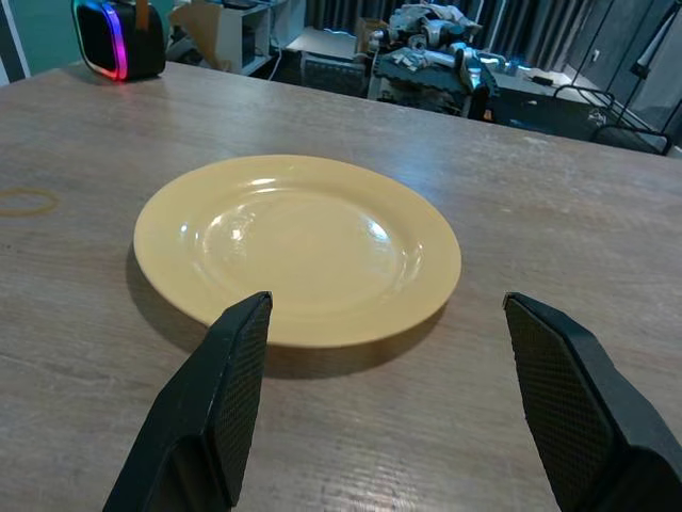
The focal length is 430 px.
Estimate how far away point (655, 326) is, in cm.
27.7
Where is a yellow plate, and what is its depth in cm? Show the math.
Location: (356, 258)
Edge pixels: (134, 243), (461, 259)
Size in pixels = √((461 − 134)² + (259 − 243)²) = 327 px
Actual size ≈ 19.2 cm
Depth = focal length × actual size ÷ size in pixels = 430 × 19.2 ÷ 327 = 25.2 cm
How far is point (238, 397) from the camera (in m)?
0.080
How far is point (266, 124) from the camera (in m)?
0.468
